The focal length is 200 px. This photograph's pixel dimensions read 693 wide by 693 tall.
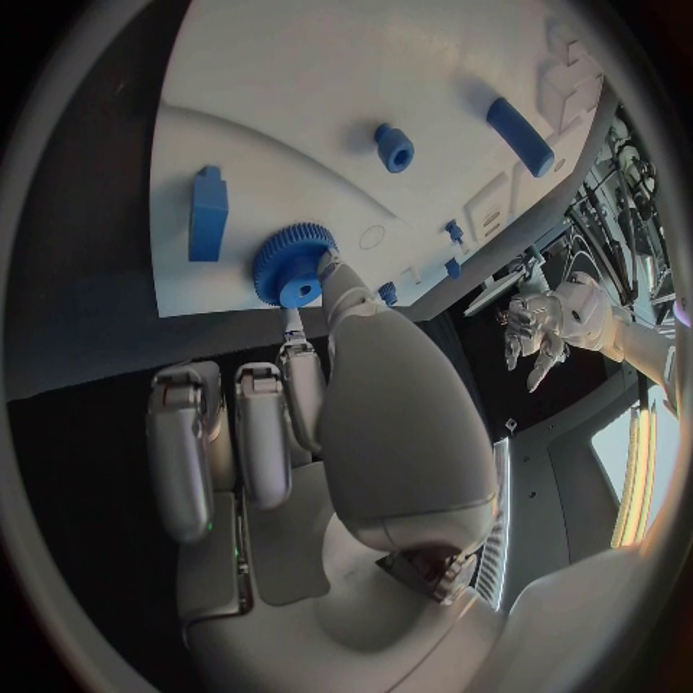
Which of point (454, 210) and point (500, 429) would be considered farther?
point (500, 429)

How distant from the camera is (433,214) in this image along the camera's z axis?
0.476 ft

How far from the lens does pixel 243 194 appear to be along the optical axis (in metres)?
0.072

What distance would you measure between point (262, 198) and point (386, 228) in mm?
99

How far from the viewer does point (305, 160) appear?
72 millimetres

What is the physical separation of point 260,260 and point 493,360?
3.215 meters

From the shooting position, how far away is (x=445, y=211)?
0.483 ft

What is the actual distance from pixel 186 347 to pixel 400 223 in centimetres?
21.0

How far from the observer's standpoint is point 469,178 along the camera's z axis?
115 millimetres

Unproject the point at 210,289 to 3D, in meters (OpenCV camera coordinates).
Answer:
(-0.087, -0.030, 0.111)

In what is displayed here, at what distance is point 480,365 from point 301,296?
3.169 m

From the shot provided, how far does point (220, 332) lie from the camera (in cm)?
16.2

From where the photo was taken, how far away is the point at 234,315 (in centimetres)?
15.1

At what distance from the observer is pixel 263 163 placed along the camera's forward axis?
6.5cm

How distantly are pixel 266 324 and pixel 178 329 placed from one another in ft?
0.284

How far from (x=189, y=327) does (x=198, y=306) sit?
0.087 ft

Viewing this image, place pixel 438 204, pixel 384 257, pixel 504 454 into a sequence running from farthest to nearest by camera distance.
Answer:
1. pixel 504 454
2. pixel 384 257
3. pixel 438 204

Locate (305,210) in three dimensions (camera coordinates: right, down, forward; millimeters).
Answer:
(-19, -60, 97)

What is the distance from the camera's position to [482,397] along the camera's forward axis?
242.2 centimetres

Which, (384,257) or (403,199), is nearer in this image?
(403,199)

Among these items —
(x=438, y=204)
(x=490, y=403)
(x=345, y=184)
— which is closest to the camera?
(x=345, y=184)

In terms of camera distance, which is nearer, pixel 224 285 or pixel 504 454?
pixel 224 285

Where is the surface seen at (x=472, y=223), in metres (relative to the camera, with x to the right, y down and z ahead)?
(0.146, -0.109, 0.170)
